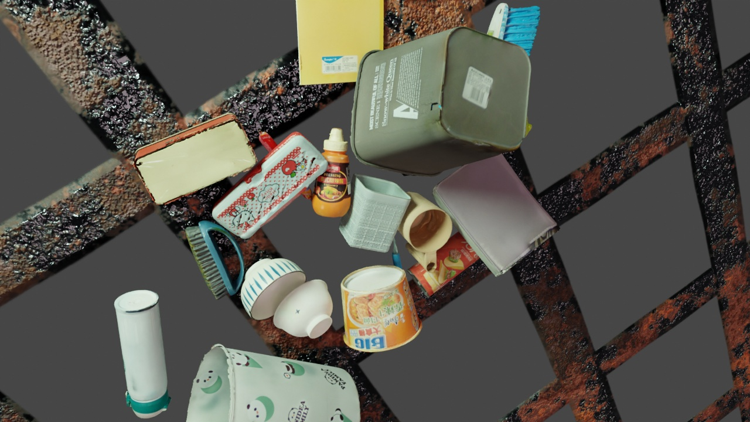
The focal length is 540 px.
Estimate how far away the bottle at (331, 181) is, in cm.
91.6
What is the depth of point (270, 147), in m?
0.894
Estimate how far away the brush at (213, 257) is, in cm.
90.1
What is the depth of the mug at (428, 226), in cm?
98.7
